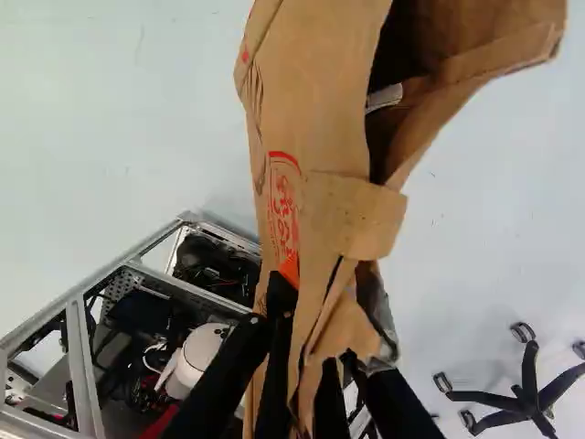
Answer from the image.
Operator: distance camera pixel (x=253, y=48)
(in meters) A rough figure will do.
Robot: 0.12 meters
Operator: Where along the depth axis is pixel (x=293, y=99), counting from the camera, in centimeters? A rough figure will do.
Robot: 10 centimeters
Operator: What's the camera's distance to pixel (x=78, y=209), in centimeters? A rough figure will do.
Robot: 68 centimeters
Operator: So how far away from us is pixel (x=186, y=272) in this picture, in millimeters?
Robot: 589 millimeters
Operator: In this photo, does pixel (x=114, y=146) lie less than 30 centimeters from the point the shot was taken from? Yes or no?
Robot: No
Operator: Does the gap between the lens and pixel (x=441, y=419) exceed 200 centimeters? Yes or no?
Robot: No
